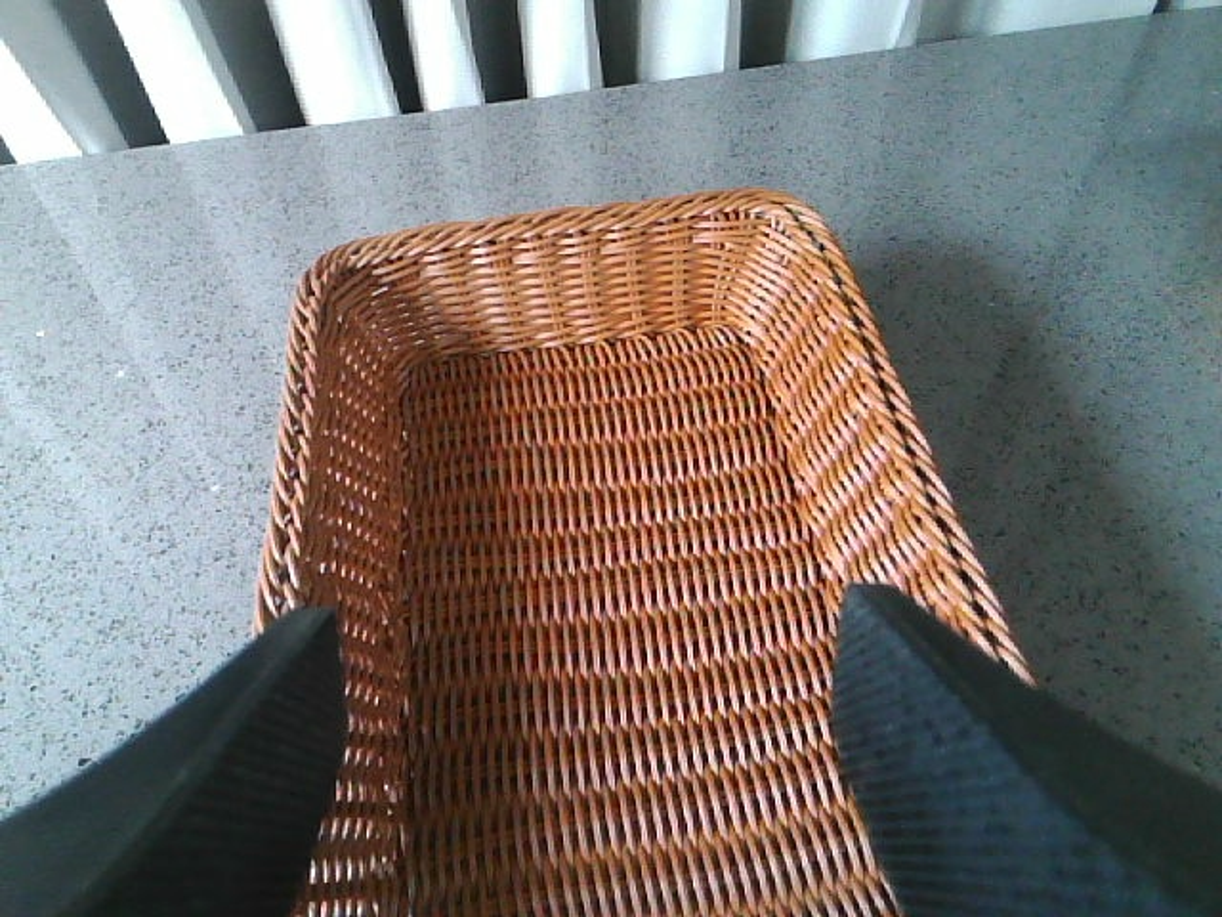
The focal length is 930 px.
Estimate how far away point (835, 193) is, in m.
0.55
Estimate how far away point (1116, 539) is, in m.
0.40
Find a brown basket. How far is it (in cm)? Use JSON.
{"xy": [600, 447], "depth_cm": 42.3}
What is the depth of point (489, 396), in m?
0.44
